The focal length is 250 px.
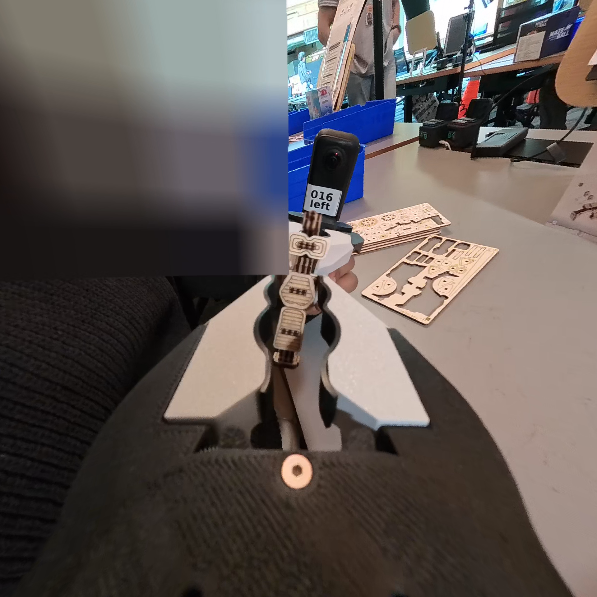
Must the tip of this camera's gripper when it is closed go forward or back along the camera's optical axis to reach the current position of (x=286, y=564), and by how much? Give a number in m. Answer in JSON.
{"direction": "back", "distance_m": 0.114}

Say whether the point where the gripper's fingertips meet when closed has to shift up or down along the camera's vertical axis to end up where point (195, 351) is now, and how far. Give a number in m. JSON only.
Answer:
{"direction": "down", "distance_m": 0.032}

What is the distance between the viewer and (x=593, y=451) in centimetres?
16.3

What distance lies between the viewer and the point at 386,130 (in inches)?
35.96

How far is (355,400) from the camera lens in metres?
0.068

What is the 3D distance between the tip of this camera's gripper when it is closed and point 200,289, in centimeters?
25.8

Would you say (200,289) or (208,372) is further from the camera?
(200,289)

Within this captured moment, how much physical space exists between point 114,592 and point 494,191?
0.597 m

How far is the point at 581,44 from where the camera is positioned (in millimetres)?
296

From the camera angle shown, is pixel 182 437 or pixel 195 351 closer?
pixel 182 437

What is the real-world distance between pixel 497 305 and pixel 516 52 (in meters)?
2.175

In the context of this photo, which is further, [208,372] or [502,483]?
[208,372]

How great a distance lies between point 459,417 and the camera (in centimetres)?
6.4

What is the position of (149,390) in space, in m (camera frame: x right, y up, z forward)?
(-0.042, -0.026, 0.070)

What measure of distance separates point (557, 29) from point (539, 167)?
1.711 metres

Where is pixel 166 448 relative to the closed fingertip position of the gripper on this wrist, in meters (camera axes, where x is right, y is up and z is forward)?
(-0.030, -0.049, -0.096)

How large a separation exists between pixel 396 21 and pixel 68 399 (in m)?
2.510

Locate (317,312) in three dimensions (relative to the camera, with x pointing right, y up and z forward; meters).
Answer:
(0.020, -0.015, 0.269)

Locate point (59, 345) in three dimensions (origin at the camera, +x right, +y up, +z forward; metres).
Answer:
(-0.135, -0.027, 0.142)

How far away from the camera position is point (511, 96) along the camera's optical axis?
1.878 m

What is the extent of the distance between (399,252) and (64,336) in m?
0.382

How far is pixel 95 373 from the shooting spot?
0.521 ft

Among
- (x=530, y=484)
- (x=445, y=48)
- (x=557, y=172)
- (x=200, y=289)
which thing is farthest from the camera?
(x=445, y=48)

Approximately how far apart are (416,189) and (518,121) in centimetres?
238.6

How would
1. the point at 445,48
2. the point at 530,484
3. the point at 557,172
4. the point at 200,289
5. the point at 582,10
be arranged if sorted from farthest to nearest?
the point at 445,48
the point at 582,10
the point at 557,172
the point at 200,289
the point at 530,484

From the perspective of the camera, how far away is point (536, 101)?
170.3 centimetres

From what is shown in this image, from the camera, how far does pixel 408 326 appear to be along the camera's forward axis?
274 millimetres
